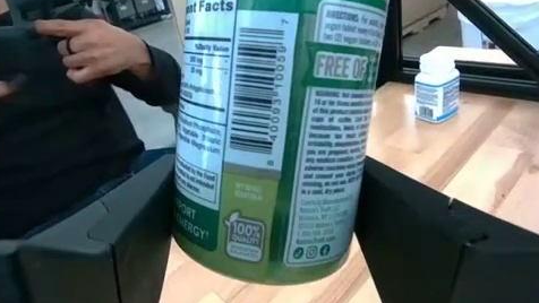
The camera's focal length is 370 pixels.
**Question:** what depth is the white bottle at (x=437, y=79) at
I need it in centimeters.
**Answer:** 45.3

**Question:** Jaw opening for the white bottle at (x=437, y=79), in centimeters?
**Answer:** 5.3

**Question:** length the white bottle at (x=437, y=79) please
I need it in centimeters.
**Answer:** 9.0

